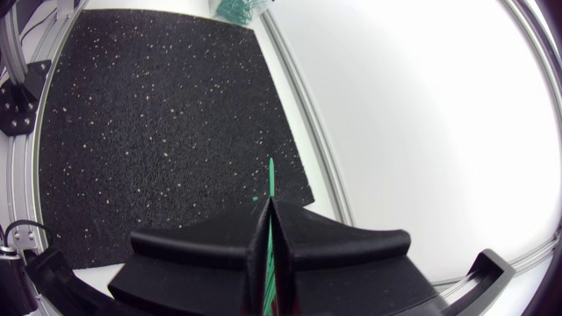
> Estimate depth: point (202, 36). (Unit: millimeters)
approximately 463 millimetres
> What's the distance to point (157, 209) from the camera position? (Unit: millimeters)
approximately 275 millimetres
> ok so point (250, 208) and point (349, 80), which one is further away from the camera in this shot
point (349, 80)
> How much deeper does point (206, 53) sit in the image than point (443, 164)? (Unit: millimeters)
approximately 115 millimetres
